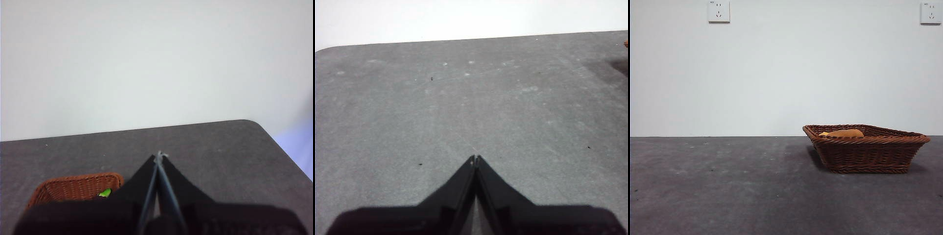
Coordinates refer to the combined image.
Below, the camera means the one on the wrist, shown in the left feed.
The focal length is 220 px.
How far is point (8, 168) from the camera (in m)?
0.650
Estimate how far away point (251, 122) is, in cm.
82.6
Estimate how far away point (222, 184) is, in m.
0.565
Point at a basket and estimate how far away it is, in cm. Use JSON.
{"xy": [74, 188], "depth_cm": 52.1}
